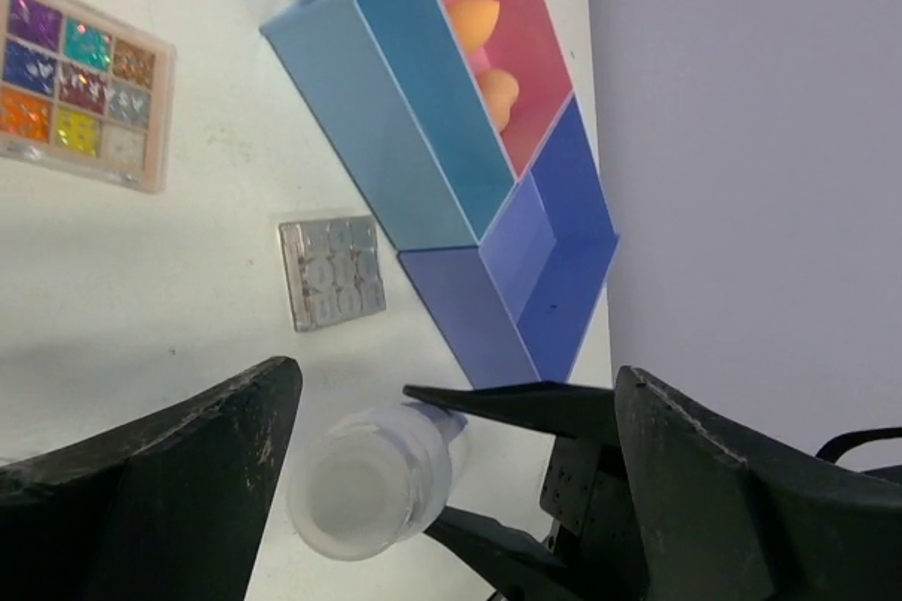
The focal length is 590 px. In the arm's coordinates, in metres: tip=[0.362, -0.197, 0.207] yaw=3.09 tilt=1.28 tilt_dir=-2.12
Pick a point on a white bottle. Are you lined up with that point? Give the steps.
White bottle: pixel (373, 483)
Spot straight below the gripper: (86, 374)
Gap right in the picture ≈ 0.006 m
Gap up in the picture ≈ -0.031 m
Picture right, in the arm's axes = (cos(yaw), sin(yaw)) = (cos(3.09), sin(3.09)) = (-0.999, 0.052)
Picture up, in the arm's axes = (-sin(yaw), cos(yaw)) = (-0.052, -0.999)
Move = gap right × picture right + gap up × picture up = 0.006 × (-0.999, 0.052) + (-0.031) × (-0.052, -0.999) = (-0.004, 0.031) m
New position = tip + move = (0.362, -0.197) + (-0.004, 0.031) = (0.358, -0.166) m
Distance to move = √((-0.004)² + 0.031²) = 0.031 m
Lined up (within 0.02 m)? 0.031 ≥ 0.02, so no
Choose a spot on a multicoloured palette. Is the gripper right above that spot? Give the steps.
Multicoloured palette: pixel (84, 81)
Spot straight below the gripper: (86, 374)
Gap right in the picture ≈ -0.015 m
Gap up in the picture ≈ 0.123 m
Picture right, in the arm's axes = (cos(yaw), sin(yaw)) = (cos(3.09), sin(3.09)) = (-0.999, 0.052)
Picture up, in the arm's axes = (-sin(yaw), cos(yaw)) = (-0.052, -0.999)
Move = gap right × picture right + gap up × picture up = -0.015 × (-0.999, 0.052) + 0.123 × (-0.052, -0.999) = (0.009, -0.124) m
New position = tip + move = (0.362, -0.197) + (0.009, -0.124) = (0.371, -0.321) m
Distance to move = √(0.009² + (-0.124)²) = 0.124 m
Lined up (within 0.02 m)? 0.124 ≥ 0.02, so no
